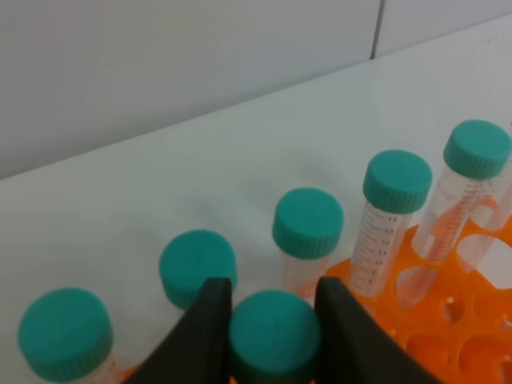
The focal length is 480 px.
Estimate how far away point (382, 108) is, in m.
0.41
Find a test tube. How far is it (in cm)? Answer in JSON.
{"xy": [397, 183], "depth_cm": 15.3}
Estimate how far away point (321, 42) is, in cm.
41.2
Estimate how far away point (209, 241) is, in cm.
14.6
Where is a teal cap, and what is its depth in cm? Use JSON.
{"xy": [274, 327], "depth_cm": 10.6}
